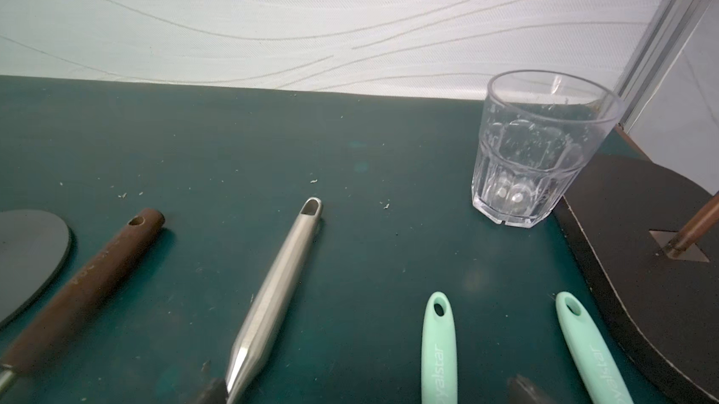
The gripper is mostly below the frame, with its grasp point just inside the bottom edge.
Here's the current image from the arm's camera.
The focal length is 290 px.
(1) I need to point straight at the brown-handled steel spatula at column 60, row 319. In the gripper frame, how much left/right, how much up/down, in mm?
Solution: The gripper should go 182 millimetres left and 33 millimetres down.
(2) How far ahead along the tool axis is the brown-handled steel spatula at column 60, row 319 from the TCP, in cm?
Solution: Approx. 6.7 centimetres.
